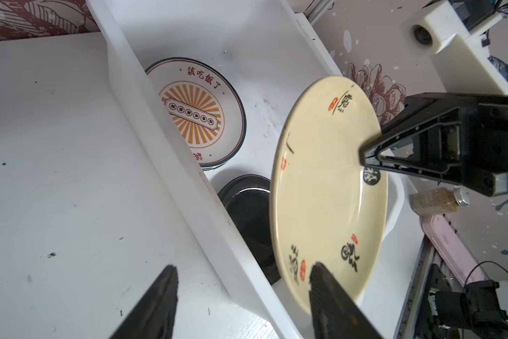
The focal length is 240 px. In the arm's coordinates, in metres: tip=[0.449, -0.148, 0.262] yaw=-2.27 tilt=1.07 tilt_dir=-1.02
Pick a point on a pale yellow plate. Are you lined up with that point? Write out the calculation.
Pale yellow plate: pixel (327, 196)
Spot straight below the gripper: (139, 282)
Error right in the image ≈ 0.091 m
Error up in the image ≈ 0.050 m
Image right, in the arm's axes = (cos(yaw), sin(yaw)) = (cos(-2.27), sin(-2.27)) = (-0.644, -0.765)
Image up, in the arm's axes = (-sin(yaw), cos(yaw)) = (0.765, -0.644)
Move = error right · image right + error up · image up = 0.091 · (-0.644, -0.765) + 0.050 · (0.765, -0.644) = (-0.020, -0.102) m
New position = tip + move = (0.449, -0.148) + (-0.020, -0.102) = (0.429, -0.250) m
Distance to move = √((-0.020)² + (-0.102)²) = 0.104 m
Lined up (within 0.02 m)? 0.104 ≥ 0.02, so no
